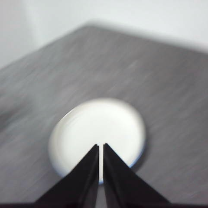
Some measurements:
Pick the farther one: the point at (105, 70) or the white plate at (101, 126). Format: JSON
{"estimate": "point at (105, 70)"}
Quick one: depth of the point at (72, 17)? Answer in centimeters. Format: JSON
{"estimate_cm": 102.3}
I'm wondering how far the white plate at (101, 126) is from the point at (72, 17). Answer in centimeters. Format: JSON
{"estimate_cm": 75.9}
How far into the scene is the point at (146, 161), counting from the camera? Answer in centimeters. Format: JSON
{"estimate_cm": 40.6}
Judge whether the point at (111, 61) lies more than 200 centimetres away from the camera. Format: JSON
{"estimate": false}
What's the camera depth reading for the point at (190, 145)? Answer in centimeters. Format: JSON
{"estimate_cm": 42.0}
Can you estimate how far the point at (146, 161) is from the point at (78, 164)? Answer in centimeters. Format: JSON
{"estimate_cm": 33.8}
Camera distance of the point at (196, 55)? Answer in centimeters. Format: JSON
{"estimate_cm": 66.4}
